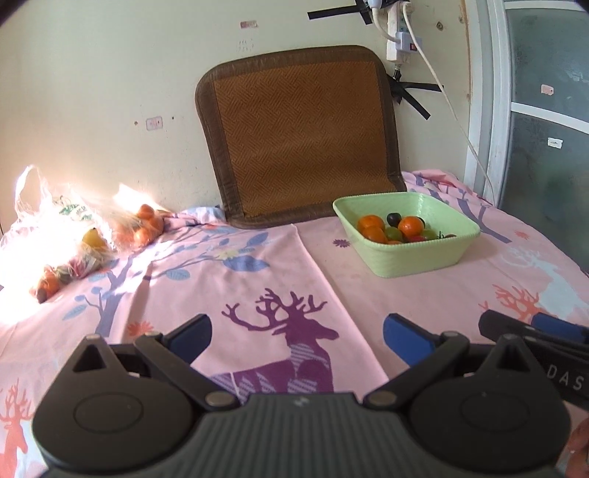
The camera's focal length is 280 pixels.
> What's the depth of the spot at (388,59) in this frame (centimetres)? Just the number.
44.8
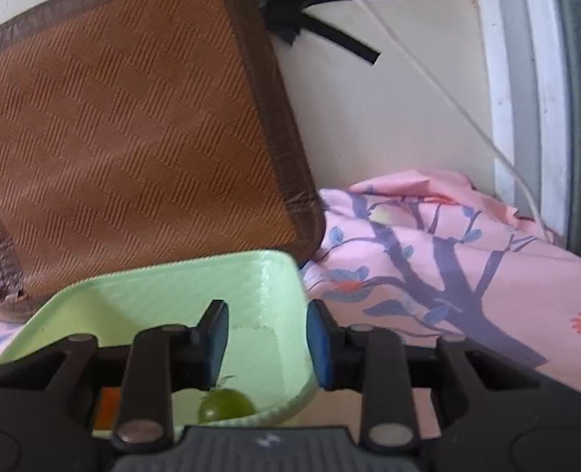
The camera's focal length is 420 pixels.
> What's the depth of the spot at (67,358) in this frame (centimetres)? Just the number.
7.6
